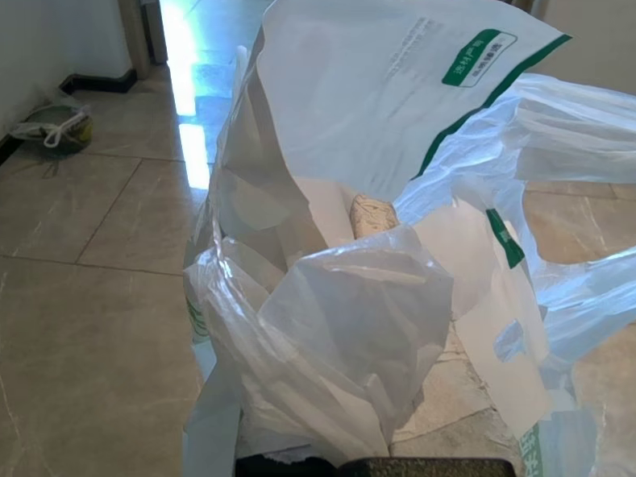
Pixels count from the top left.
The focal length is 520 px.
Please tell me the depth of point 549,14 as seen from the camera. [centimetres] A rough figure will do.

142 centimetres

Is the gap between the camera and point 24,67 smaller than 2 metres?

yes

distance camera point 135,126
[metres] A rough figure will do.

1.53 metres

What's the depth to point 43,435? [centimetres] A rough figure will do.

81 centimetres

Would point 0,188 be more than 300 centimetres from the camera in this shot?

no

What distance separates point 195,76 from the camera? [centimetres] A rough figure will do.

179 centimetres

